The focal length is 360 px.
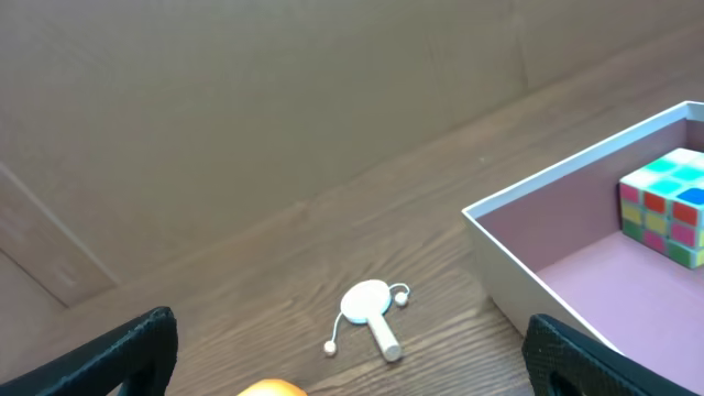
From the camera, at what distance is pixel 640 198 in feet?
0.861

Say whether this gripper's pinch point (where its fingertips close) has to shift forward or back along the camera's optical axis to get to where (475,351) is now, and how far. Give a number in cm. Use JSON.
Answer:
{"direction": "forward", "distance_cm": 16.9}

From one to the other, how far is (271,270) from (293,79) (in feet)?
0.923

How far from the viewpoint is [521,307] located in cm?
22.7

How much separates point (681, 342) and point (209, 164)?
573mm

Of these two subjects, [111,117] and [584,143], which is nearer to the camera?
[584,143]

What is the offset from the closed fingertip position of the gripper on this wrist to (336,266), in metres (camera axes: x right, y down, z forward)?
(-0.020, 0.046, 0.325)

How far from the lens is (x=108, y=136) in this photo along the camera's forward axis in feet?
1.721

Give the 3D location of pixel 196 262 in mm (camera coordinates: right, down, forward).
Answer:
(-258, 104, 581)

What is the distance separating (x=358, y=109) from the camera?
1.877 feet

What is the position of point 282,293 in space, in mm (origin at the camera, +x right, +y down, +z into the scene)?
(-85, 111, 420)

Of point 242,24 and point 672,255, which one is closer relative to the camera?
point 672,255

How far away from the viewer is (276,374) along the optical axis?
320 mm

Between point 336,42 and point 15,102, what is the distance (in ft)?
1.480

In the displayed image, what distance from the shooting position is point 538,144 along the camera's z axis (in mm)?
466

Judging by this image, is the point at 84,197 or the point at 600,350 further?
the point at 84,197

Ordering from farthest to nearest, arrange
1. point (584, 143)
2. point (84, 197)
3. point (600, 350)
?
point (84, 197) > point (584, 143) > point (600, 350)

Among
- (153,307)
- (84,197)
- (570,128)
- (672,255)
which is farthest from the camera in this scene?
(84,197)

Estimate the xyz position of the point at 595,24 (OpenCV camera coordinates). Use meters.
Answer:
(0.399, -0.288, 0.583)

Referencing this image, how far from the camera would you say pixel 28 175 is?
52.9 cm

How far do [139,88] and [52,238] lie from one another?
0.974 ft

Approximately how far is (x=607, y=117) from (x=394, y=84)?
0.296 metres

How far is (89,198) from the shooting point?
21.96 inches

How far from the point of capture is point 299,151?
0.584 meters

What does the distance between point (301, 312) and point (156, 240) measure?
0.367 metres

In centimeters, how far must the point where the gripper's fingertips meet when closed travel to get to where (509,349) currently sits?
20.9

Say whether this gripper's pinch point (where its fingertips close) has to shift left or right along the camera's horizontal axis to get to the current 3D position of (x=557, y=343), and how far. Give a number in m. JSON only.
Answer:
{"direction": "right", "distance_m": 0.047}
